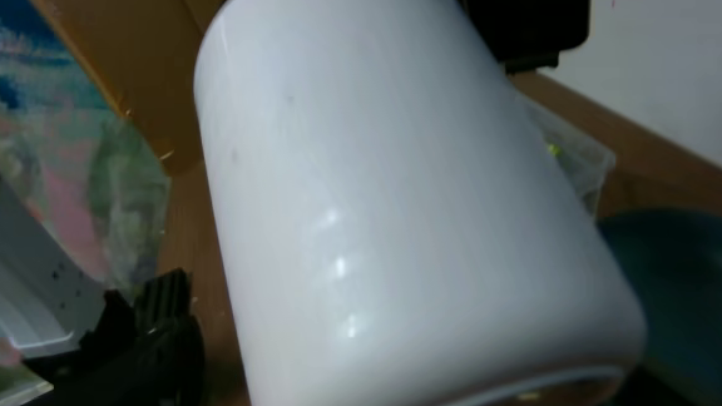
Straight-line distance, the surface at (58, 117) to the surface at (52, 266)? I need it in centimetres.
65.5

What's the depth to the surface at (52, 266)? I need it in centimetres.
36.6

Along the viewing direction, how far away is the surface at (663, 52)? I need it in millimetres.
521

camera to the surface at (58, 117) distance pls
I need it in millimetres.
859

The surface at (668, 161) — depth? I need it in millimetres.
539

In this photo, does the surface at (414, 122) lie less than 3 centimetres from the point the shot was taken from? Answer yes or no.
No.

